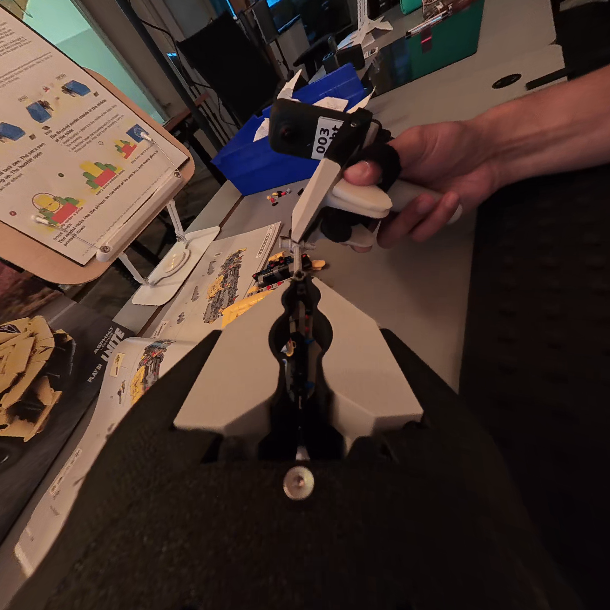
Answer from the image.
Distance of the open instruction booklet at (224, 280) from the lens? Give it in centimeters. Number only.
43.9

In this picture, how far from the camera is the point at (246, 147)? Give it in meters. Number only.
0.505

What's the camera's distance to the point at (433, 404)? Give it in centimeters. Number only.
6.9

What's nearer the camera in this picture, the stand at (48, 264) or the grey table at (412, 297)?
grey table

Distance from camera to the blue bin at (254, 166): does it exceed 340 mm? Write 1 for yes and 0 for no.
1

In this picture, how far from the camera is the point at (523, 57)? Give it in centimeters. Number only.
41.1

